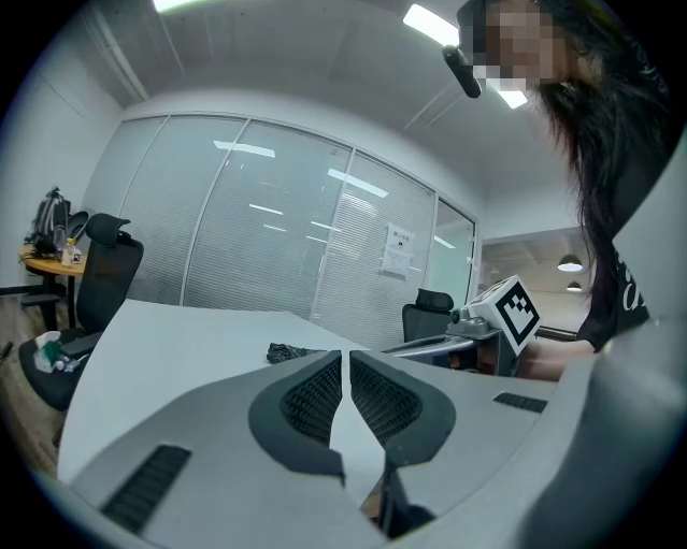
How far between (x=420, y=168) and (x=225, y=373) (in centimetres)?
235.6

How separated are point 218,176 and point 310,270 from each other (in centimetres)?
110.4

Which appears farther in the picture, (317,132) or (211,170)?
(317,132)

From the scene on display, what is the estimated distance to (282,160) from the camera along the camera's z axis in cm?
116.7

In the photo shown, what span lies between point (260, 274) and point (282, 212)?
514 millimetres

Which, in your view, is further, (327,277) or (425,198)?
(425,198)

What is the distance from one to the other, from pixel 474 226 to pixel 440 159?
3.594 feet

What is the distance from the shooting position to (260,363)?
0.430 meters

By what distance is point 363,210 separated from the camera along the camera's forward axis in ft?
4.583

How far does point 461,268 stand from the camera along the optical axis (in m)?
1.899

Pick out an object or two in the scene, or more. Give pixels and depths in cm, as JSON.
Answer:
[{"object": "umbrella", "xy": [289, 352], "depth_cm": 47.3}]

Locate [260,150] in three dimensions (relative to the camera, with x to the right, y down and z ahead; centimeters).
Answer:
(-71.4, -106.3, 110.4)

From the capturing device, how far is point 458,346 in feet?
0.477

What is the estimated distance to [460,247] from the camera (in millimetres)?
1887

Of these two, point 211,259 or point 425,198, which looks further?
point 425,198

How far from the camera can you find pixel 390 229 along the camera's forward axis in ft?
4.873

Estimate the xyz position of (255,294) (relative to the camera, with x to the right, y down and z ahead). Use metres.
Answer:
(-0.669, 0.156, 1.142)

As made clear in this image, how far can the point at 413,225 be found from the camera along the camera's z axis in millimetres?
1572
